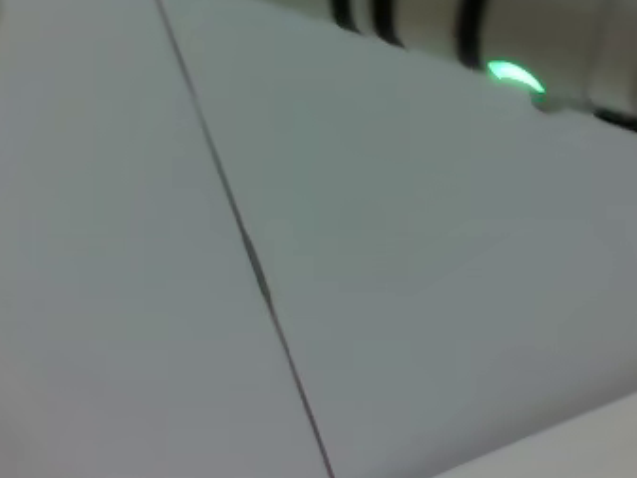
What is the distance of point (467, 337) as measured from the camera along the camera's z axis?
87.2 cm

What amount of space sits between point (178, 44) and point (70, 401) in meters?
0.27

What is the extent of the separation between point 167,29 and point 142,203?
128mm

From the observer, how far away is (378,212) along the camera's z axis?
860mm

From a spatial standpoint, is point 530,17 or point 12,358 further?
point 12,358

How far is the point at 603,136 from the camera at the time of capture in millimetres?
891

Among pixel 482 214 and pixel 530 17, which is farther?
pixel 482 214

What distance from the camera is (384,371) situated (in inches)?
33.82

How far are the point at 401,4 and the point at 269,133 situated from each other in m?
0.52

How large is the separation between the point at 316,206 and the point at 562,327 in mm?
213

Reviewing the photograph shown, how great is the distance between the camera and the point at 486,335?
875 millimetres

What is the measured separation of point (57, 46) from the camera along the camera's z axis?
31.91 inches

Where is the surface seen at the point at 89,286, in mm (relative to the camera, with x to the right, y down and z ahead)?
(-164, 34, 821)

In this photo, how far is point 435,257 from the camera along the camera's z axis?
2.848 feet

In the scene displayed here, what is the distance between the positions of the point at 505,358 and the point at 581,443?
0.303 feet

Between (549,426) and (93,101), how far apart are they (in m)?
0.42

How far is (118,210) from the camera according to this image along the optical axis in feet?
2.70

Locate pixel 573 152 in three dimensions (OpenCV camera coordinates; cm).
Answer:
(19.8, -6.8, 88.9)

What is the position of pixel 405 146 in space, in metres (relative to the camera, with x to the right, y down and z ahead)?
(0.066, -0.070, 0.863)

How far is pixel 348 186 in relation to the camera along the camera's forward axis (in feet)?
2.81
